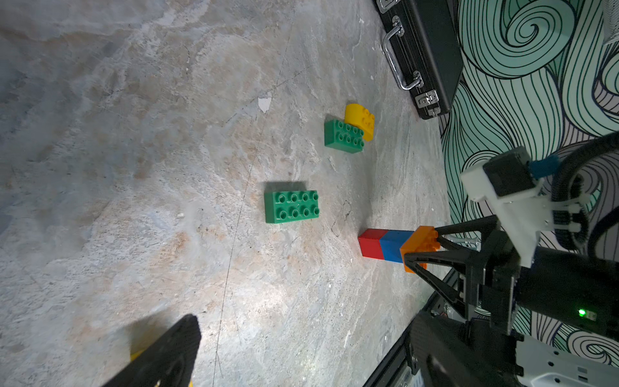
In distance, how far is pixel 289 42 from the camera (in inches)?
10.93

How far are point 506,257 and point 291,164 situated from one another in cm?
23.3

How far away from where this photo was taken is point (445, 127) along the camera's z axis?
662mm

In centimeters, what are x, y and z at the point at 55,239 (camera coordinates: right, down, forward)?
(-16.4, 2.6, 14.2)

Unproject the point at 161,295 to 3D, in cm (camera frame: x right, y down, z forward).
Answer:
(-11.8, 7.5, 17.7)

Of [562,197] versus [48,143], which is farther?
[562,197]

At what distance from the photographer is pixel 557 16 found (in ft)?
1.556

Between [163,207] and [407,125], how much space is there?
1.599 ft

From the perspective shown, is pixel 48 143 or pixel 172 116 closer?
pixel 48 143

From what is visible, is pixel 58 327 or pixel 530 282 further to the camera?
pixel 530 282

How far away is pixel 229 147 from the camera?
220 millimetres

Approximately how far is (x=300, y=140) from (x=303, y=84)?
0.073 meters

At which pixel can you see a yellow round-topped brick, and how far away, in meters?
(359, 121), 0.336 meters

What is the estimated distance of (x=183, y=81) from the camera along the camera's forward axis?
196 mm

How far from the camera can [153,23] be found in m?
0.184

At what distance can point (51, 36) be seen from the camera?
14.6 centimetres

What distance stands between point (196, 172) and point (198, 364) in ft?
0.524

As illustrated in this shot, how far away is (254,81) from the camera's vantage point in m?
0.242
